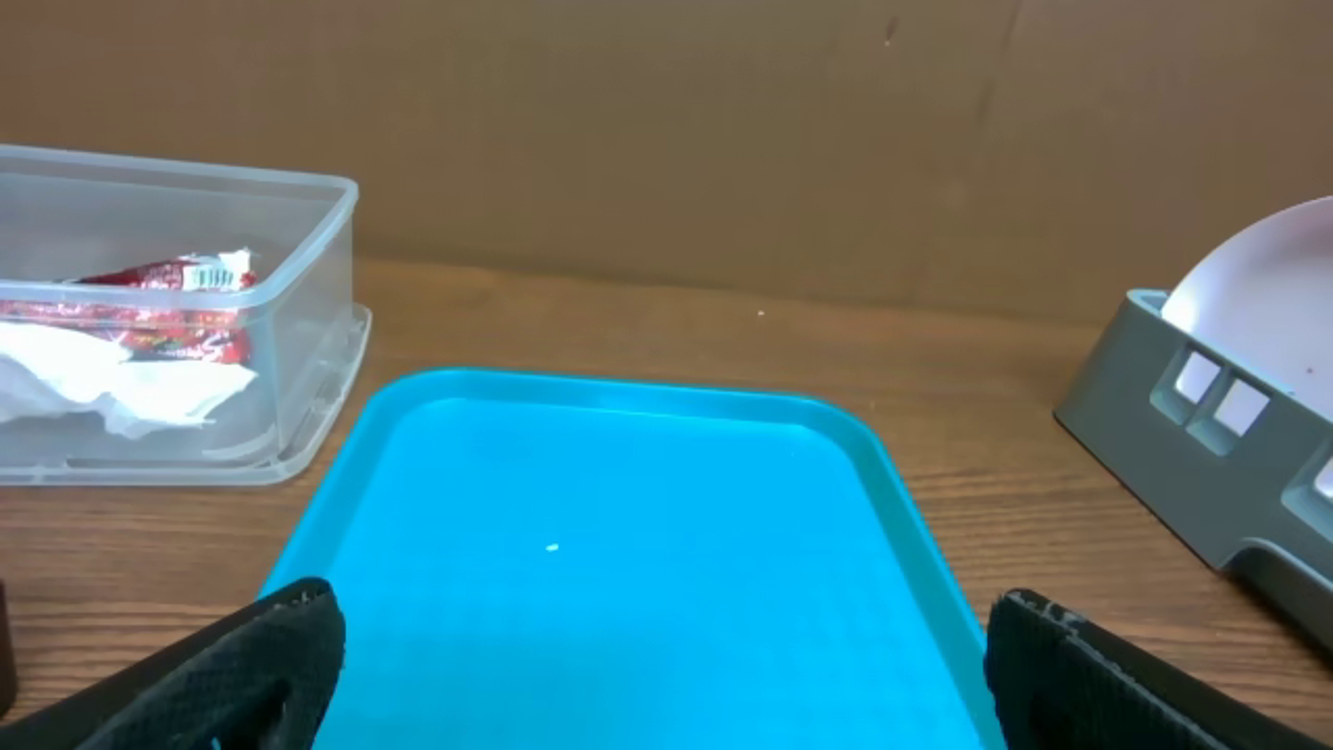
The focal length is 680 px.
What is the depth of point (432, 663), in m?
0.263
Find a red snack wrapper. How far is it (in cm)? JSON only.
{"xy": [163, 334], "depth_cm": 29.4}
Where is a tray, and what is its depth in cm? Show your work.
Location: (632, 563)
Endpoints: (280, 559), (940, 559)
Apparent span = 940 − 280 = 660 px
Real span ≈ 30.2 cm
Depth = focal length × real span / apparent span = 680 × 30.2 / 660 = 31.1 cm
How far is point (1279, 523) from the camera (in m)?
0.349
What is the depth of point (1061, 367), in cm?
58.3
